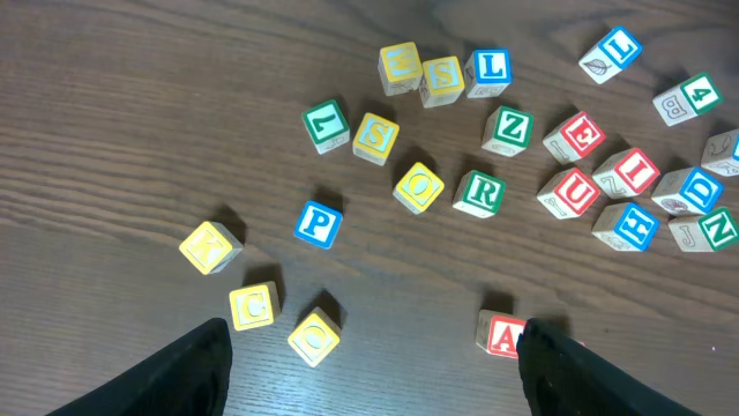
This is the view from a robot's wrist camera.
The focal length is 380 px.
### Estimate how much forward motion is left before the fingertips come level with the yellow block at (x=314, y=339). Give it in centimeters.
14.0

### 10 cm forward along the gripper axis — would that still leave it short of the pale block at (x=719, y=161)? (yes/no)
yes

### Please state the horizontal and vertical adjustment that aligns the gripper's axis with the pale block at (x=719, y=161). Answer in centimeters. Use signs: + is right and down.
(30.5, 3.4)

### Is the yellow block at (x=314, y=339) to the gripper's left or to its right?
left

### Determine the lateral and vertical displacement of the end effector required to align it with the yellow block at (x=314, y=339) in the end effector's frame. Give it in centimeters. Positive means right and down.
(-4.3, 14.2)

